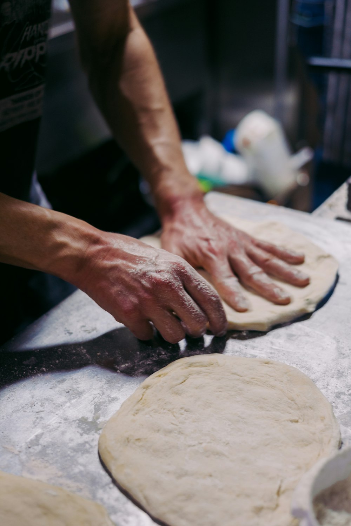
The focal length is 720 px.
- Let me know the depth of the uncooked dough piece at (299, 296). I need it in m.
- 0.848 meters
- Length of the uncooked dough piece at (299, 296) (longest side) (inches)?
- 9.3 inches
